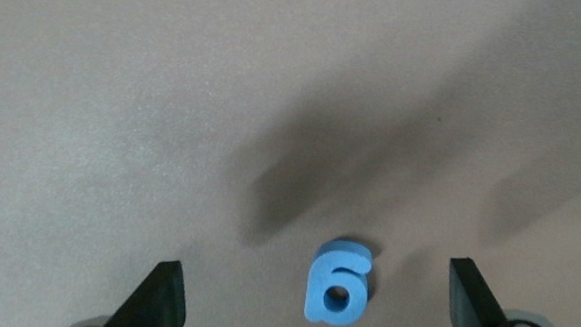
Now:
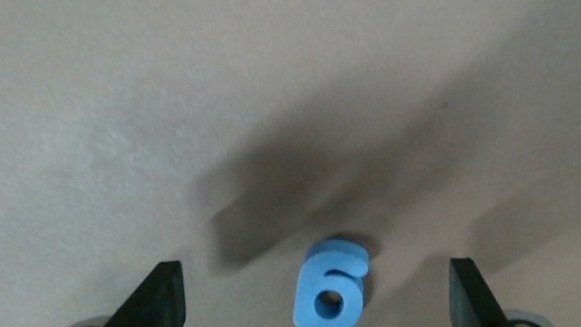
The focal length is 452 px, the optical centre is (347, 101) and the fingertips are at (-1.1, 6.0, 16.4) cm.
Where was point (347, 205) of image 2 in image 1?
[355, 203]
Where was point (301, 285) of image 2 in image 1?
[311, 281]
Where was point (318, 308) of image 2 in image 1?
[327, 303]
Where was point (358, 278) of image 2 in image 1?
[362, 275]
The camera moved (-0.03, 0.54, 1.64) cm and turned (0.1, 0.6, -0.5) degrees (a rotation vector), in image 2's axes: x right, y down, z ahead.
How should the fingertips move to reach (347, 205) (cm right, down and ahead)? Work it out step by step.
Same point in image 1: (355, 203)
Lens distortion: small
Corrected for the turn = (355, 203) rotated by (-0.1, -0.6, 0.5) degrees = (349, 204)
Parallax in x = 349 − 347 = 2 px, too small to triangulate
Depth by eye ≈ 15.6 cm
Right of the camera = (x − centre x) × depth ÷ focal length = (347 − 347) × 15.6 ÷ 452 = 0.0 cm
Down from the camera = (y − centre y) × depth ÷ focal length = (205 − 101) × 15.6 ÷ 452 = 3.6 cm
Offset = (right, down, depth) − fingertips = (0.0, 3.6, 15.6) − (-1.1, 6.0, 16.4) = (1.1, -2.4, -0.8) cm
Would the fingertips close on that exact spot? no
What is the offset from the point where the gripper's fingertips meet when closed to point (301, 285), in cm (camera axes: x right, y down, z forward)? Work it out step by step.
Same point in image 1: (311, 281)
Lens distortion: small
Corrected for the turn = (311, 281) rotated by (-0.1, -0.6, 0.5) degrees = (305, 282)
Parallax in x = 305 − 301 = 4 px, too small to triangulate
Depth by eye ≈ 15.4 cm
Right of the camera = (x − centre x) × depth ÷ focal length = (301 − 347) × 15.4 ÷ 452 = -1.6 cm
Down from the camera = (y − centre y) × depth ÷ focal length = (285 − 101) × 15.4 ÷ 452 = 6.3 cm
Offset = (right, down, depth) − fingertips = (-1.6, 6.3, 15.4) − (-1.1, 6.0, 16.4) = (-0.5, 0.3, -1.0) cm
Would the fingertips close on that exact spot? yes
